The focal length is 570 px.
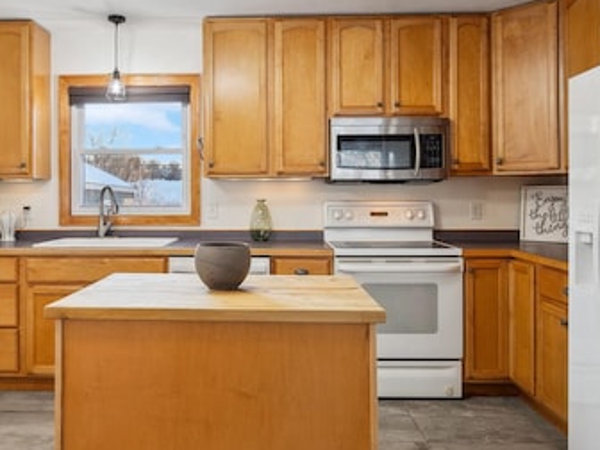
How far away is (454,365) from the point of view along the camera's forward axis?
137 inches

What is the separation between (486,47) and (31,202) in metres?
3.21

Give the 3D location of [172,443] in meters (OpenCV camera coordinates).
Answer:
(-0.34, 0.58, 1.52)

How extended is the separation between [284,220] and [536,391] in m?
1.79

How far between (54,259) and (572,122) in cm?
275

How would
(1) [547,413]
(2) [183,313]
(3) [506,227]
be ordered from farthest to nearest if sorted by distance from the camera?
(3) [506,227]
(1) [547,413]
(2) [183,313]

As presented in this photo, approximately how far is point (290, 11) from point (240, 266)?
2319mm

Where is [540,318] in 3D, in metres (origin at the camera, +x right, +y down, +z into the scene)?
(1.25, 0.49, 3.17)

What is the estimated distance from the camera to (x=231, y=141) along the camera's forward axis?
3.59 m

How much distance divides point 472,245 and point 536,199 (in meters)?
0.58

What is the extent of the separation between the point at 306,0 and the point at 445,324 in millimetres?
2061

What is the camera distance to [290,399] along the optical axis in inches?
60.3

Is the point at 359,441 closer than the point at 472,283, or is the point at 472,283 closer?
the point at 359,441

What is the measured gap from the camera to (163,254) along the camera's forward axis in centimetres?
328

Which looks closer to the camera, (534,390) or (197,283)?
(197,283)

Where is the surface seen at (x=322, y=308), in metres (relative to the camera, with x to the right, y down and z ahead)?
(0.05, 0.22, 1.53)

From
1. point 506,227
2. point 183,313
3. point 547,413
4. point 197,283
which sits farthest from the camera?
point 506,227

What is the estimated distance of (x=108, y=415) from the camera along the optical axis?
151 centimetres

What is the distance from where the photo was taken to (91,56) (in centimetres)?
379

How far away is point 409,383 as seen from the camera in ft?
11.3

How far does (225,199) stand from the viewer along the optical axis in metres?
3.94

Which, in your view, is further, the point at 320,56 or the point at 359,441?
the point at 320,56

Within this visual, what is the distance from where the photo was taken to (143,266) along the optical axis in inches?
130
